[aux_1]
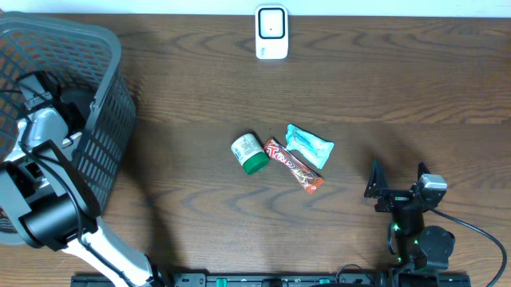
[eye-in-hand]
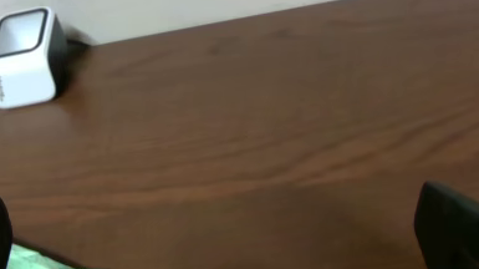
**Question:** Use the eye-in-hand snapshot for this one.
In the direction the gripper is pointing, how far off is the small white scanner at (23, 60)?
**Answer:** ~37.0cm.

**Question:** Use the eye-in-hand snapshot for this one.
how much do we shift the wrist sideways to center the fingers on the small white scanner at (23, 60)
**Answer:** Left by 21.7cm.

